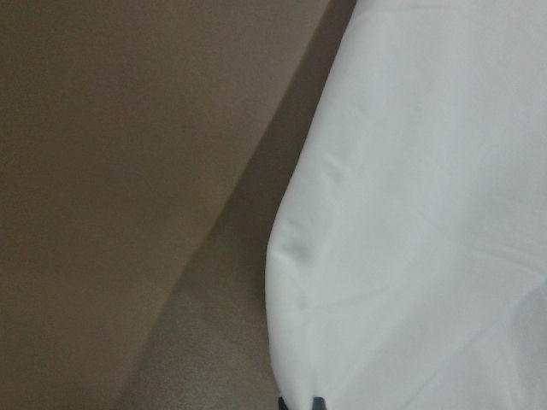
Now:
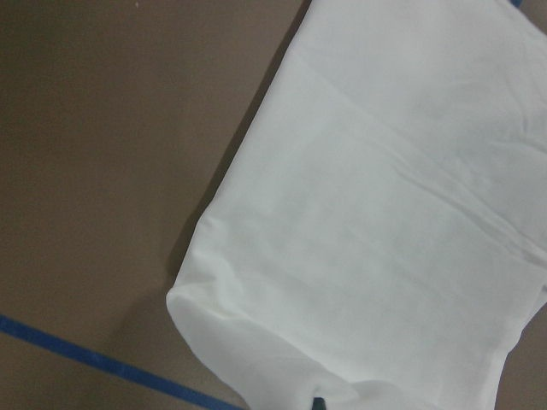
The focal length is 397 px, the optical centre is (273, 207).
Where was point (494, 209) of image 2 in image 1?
out of view
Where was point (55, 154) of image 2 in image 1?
out of view
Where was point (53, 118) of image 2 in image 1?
out of view
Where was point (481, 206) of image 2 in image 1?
out of view
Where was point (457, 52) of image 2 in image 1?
out of view
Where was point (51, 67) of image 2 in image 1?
out of view
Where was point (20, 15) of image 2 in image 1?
out of view
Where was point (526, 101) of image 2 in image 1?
out of view
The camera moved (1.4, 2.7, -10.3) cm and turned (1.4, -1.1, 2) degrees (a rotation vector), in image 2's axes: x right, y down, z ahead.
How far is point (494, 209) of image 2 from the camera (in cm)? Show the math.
Match in image 1: out of view, so can't triangulate
Estimated depth: about 35.6 cm
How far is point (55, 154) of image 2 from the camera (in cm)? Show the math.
Match in image 1: out of view, so can't triangulate
Estimated depth: about 24.9 cm
